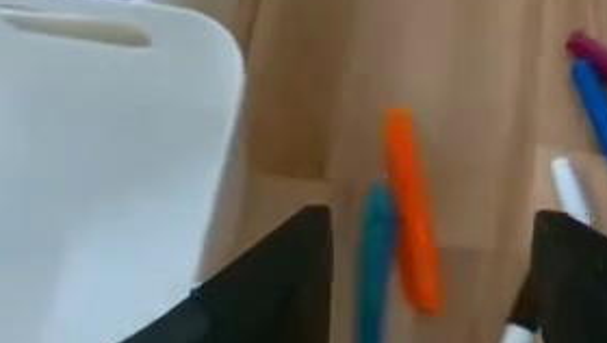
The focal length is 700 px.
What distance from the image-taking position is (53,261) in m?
0.293

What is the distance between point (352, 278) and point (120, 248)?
0.093 m

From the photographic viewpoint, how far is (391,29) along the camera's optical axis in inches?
12.56

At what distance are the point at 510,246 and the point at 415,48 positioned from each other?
98mm

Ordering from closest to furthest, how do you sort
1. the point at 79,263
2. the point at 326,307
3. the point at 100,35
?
the point at 326,307
the point at 100,35
the point at 79,263

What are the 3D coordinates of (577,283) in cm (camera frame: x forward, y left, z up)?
(8.6, -3.4, -1.4)

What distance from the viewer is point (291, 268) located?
0.083 meters

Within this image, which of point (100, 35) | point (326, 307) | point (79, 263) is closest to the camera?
point (326, 307)

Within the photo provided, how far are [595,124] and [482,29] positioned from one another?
0.222 ft

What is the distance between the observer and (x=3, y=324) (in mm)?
287

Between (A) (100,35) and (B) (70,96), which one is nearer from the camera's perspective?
(A) (100,35)

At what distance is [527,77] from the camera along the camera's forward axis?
308 mm

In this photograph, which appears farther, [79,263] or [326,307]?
[79,263]

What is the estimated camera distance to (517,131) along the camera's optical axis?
0.301 m

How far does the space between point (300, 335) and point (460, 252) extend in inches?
8.54

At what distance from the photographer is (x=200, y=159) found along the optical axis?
0.985 feet

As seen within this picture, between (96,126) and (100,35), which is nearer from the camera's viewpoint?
(100,35)

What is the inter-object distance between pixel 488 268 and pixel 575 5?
5.28 inches

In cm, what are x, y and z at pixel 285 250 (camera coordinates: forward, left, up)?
(8.8, 0.2, -1.0)

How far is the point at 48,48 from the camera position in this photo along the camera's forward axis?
0.270 metres

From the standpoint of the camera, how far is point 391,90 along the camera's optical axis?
1.016 ft

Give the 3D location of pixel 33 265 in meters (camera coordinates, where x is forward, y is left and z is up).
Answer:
(0.293, 0.105, -0.037)

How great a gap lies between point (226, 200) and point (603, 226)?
15.7cm
